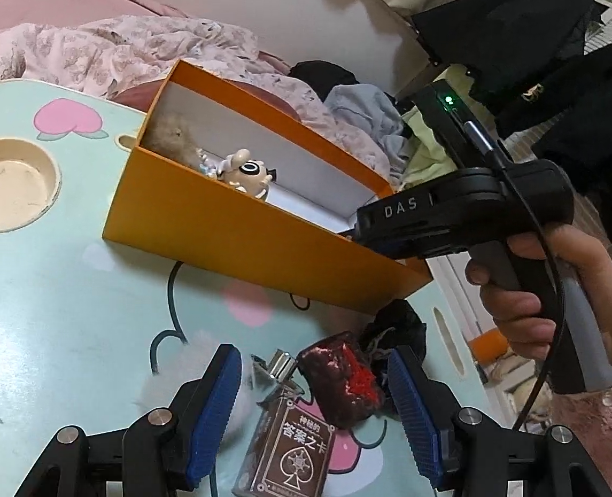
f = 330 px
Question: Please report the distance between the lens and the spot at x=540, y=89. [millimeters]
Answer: about 657 mm

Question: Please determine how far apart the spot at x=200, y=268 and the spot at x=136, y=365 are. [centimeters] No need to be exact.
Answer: about 8 cm

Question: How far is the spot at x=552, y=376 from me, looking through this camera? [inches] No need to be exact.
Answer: about 5 in

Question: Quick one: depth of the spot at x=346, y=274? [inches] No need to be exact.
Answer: about 9 in

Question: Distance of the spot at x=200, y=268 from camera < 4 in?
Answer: nope

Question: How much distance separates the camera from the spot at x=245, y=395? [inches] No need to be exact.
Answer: about 6 in

